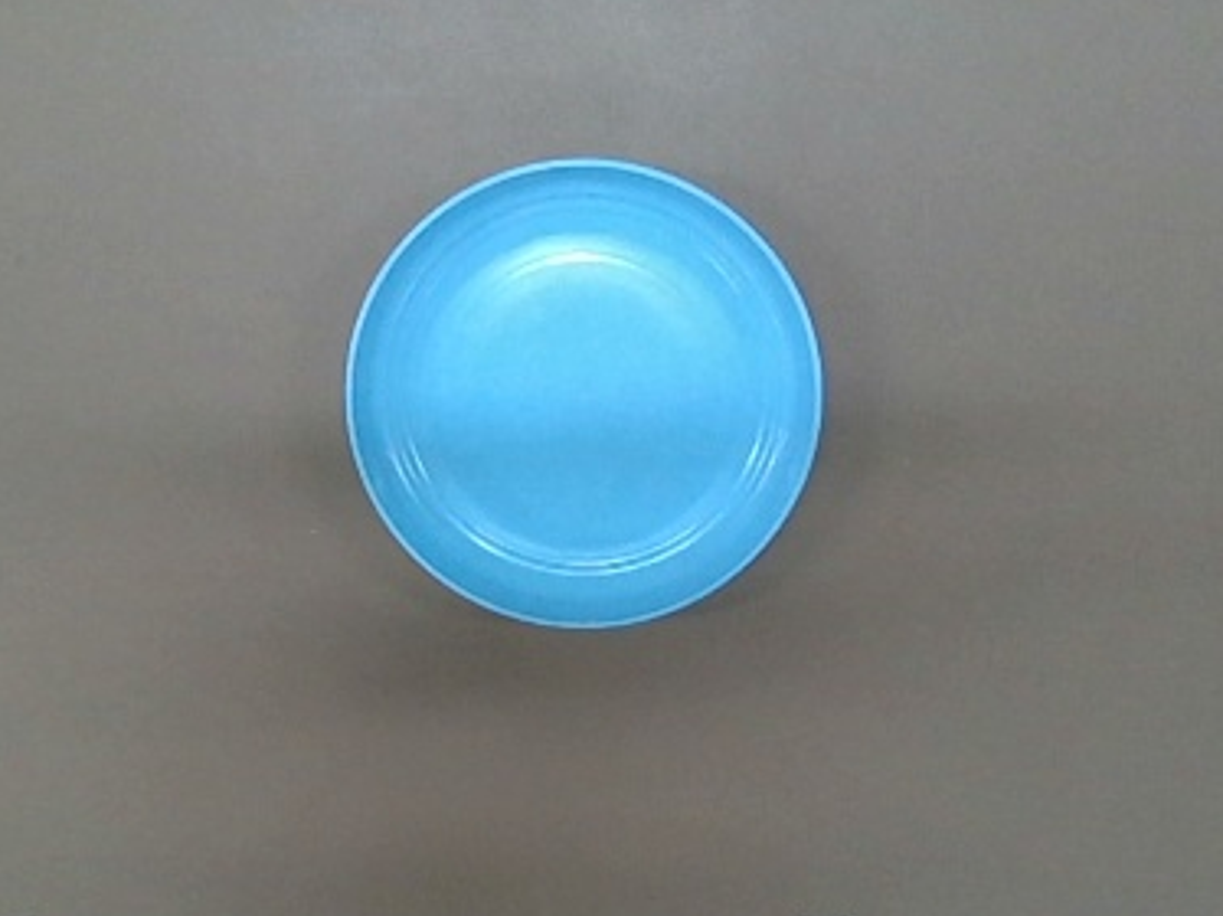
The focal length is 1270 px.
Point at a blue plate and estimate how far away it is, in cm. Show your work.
Position in the image: (583, 358)
Endpoints: (348, 394), (819, 394)
Size in the image = 819 − 348 = 471 px
Physical size ≈ 19.6 cm
Depth = focal length × physical size ÷ size in the image = 1270 × 19.6 ÷ 471 = 52.8 cm
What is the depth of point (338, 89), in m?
0.526
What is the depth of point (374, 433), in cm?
53.9
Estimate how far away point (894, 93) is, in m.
0.514
